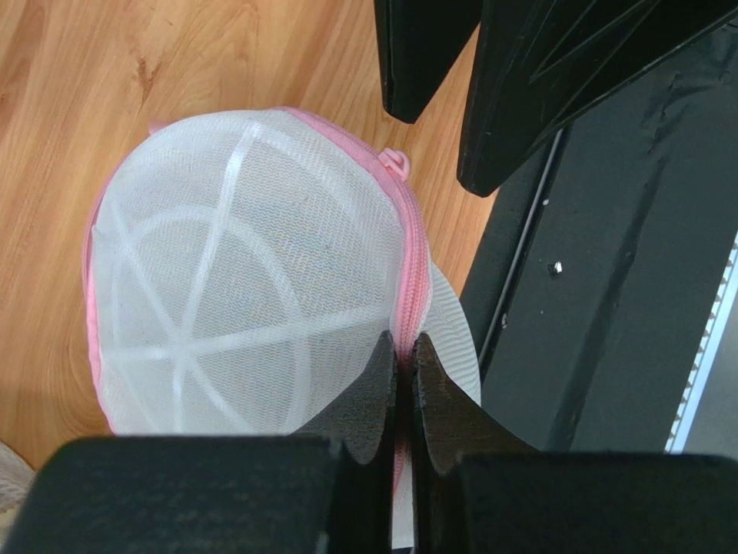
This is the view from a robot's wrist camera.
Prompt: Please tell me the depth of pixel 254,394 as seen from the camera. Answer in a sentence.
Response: From the viewpoint of this photo, pixel 254,394 is 15.4 centimetres away.

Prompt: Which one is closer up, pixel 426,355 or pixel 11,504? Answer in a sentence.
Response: Between pixel 426,355 and pixel 11,504, the one closer to the camera is pixel 426,355.

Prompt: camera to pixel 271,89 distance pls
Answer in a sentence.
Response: Measured from the camera, pixel 271,89 is 28.1 centimetres away.

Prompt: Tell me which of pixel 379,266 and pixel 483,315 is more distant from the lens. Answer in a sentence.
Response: Of pixel 379,266 and pixel 483,315, the one sitting further away is pixel 483,315.

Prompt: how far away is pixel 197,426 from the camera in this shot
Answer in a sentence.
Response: The picture puts pixel 197,426 at a depth of 16.6 centimetres.

